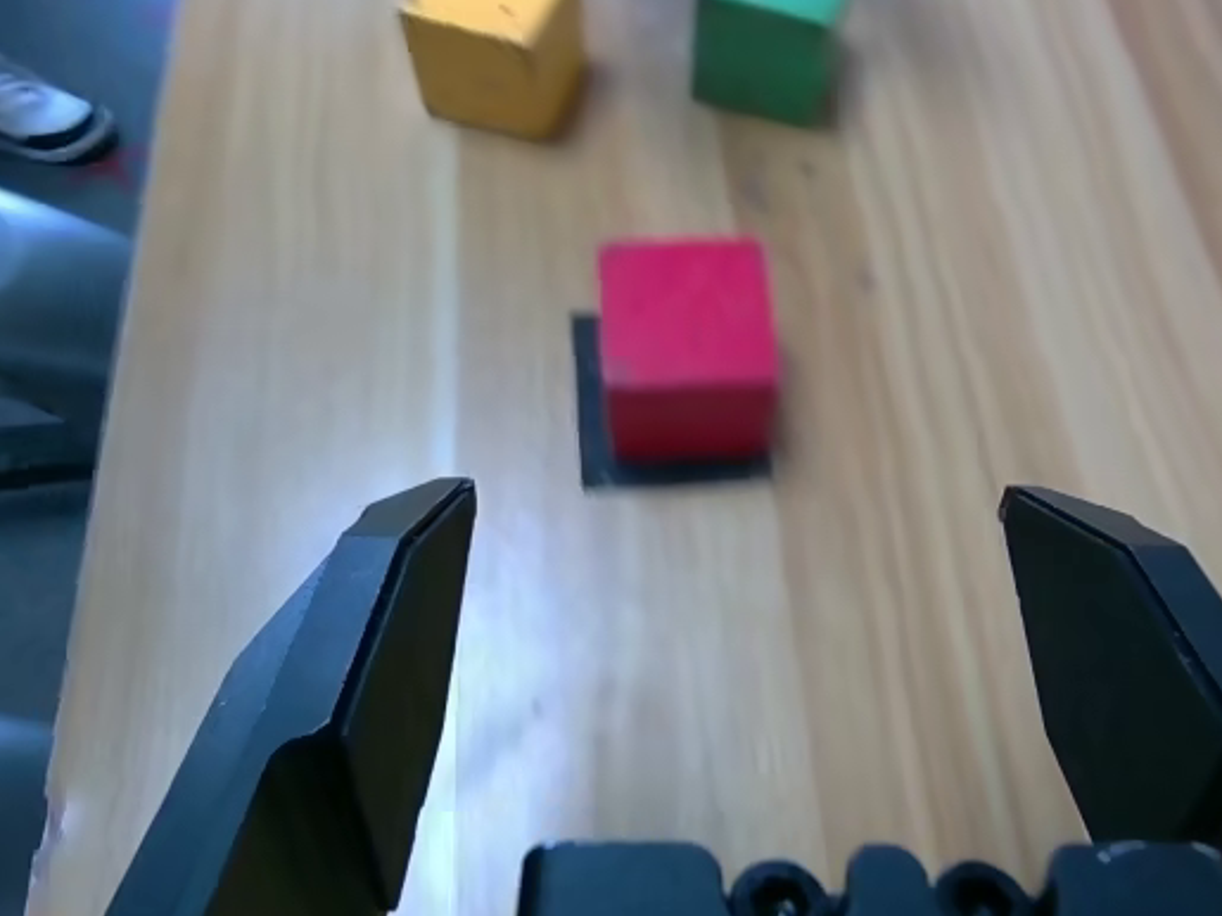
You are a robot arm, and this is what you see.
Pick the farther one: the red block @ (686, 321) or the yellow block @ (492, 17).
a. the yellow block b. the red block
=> a. the yellow block
